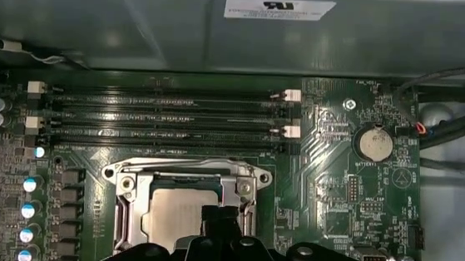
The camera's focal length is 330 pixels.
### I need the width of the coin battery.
About 0.9 inches

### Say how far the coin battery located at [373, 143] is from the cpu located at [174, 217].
About 4.9 inches

